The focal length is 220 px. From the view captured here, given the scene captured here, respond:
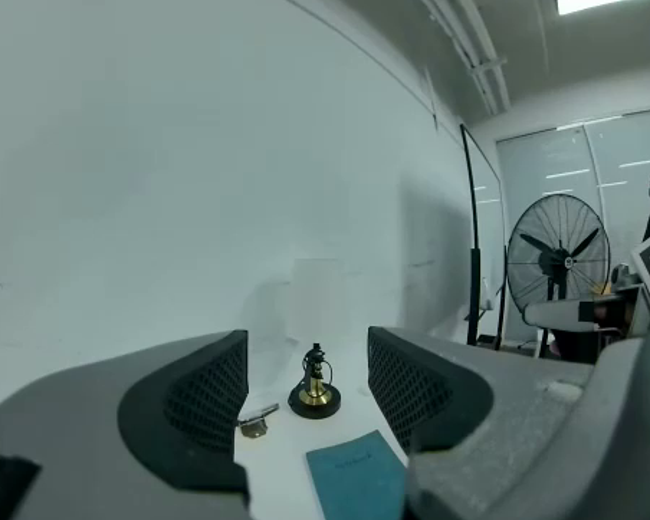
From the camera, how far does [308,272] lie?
47.2 cm

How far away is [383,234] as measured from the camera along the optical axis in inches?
34.81

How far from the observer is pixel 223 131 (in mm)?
441

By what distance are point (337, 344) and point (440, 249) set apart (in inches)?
38.84

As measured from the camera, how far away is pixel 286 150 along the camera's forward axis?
0.566m

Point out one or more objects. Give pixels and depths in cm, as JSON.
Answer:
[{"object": "small brass bell", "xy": [315, 392], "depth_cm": 52.1}]

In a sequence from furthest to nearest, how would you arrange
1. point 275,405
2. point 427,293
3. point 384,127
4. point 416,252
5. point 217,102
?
1. point 427,293
2. point 416,252
3. point 384,127
4. point 275,405
5. point 217,102

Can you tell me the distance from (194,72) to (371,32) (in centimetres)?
136.7

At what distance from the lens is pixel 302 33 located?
56.2 cm

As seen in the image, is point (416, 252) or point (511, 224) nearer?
point (416, 252)

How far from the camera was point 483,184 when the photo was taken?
103.3 centimetres

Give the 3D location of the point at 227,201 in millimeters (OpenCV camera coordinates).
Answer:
(-230, -133, 469)

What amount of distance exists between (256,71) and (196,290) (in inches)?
25.08

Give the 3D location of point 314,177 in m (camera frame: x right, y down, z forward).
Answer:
(-0.032, -0.255, 0.635)

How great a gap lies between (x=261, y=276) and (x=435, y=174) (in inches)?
52.26

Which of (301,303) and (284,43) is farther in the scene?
(284,43)

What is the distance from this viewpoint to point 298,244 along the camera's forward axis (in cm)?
60.9

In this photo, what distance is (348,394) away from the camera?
58.1 cm
